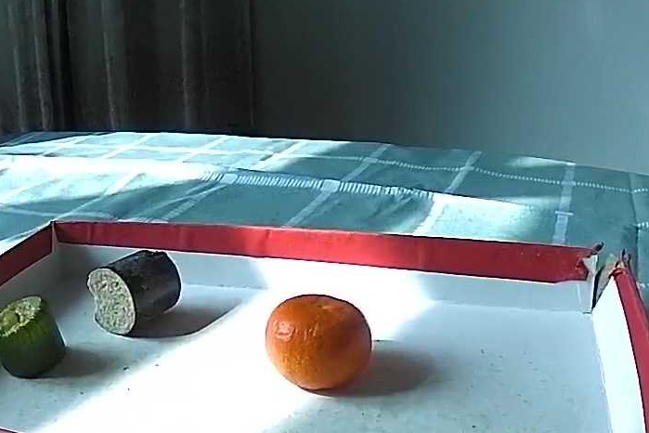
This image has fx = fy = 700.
- How far away from the viewer does the tray at (494,342) sit?
- 32.4 centimetres
- Is the width of the orange at (318,342) above 3 centimetres? (Y/N)
- Y
